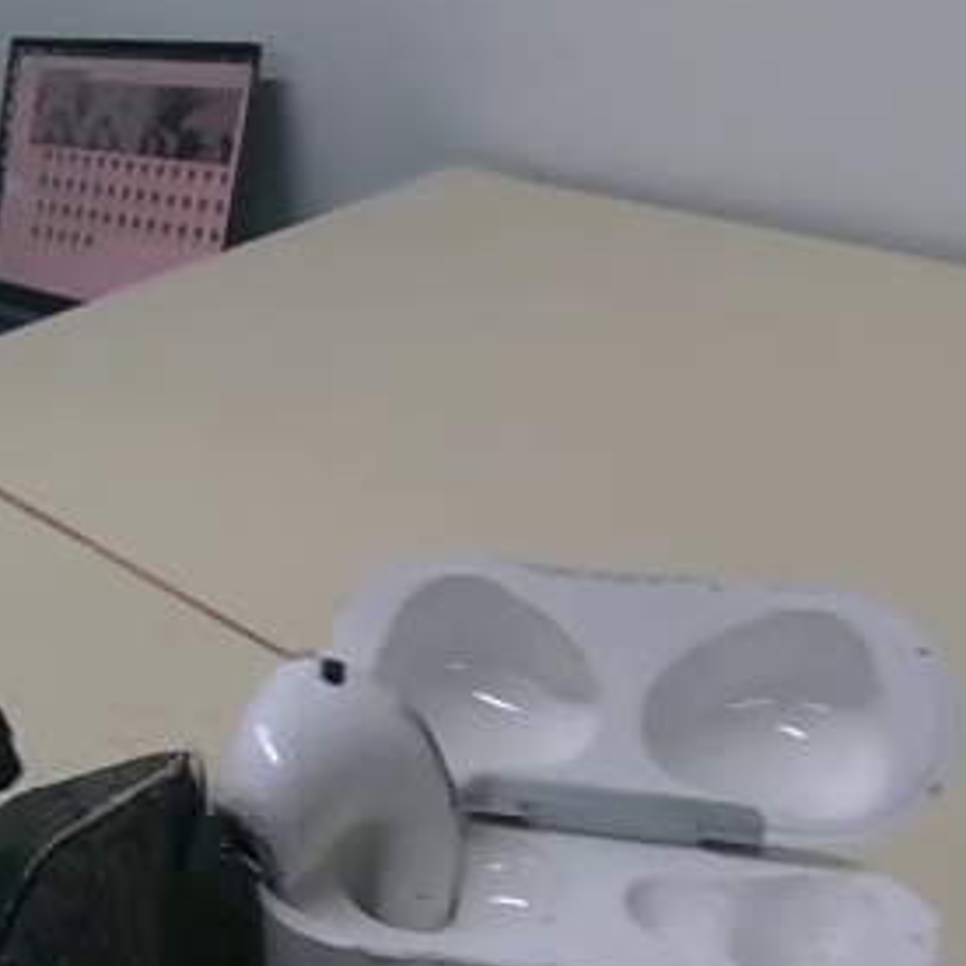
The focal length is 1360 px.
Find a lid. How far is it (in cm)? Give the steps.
Location: (785, 701)
Endpoints: (349, 659), (954, 734)
Span in the image = sqrt((954 - 349)**2 + (734 - 659)**2) = 610 px
True span ~ 5.2 cm
Distance from the camera = focal length * true span / span in the image = 1360 * 5.2 / 610 = 11.6 cm
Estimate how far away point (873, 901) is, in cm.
11.2
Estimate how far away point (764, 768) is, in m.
0.12
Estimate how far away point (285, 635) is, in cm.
43.7
